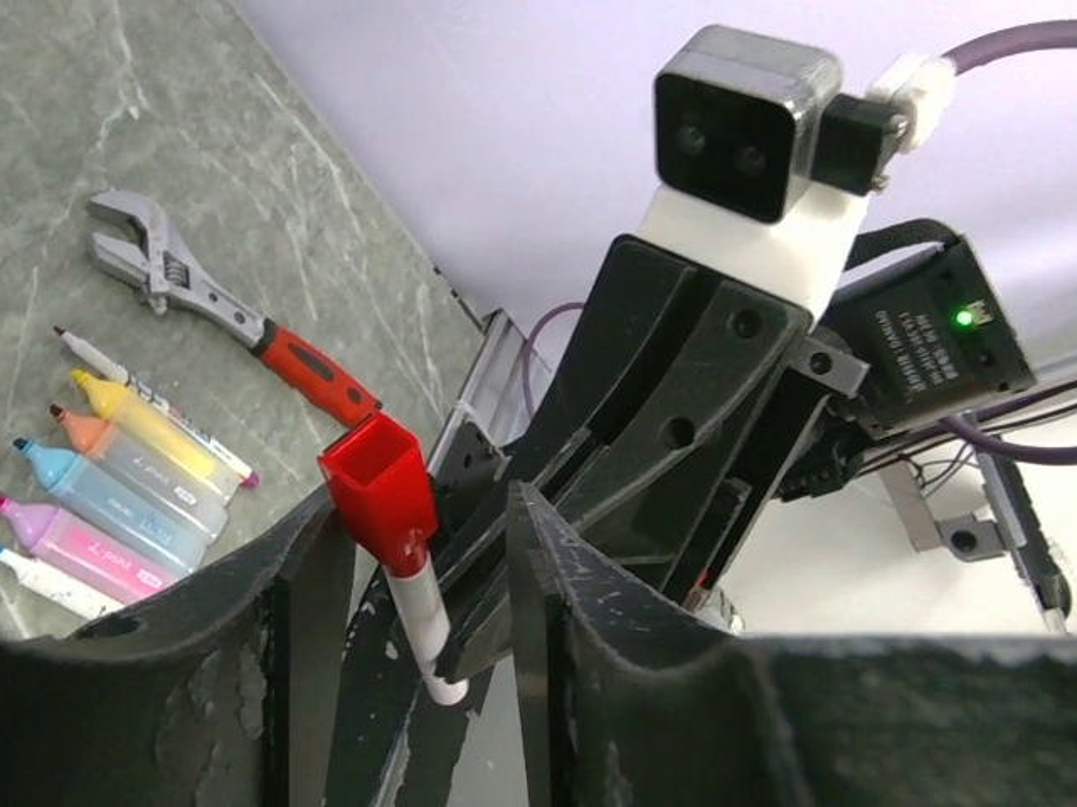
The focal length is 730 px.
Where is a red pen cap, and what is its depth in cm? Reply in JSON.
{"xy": [371, 463], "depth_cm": 11.5}
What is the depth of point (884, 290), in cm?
24.2
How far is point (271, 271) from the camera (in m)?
0.517
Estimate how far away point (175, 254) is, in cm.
43.3
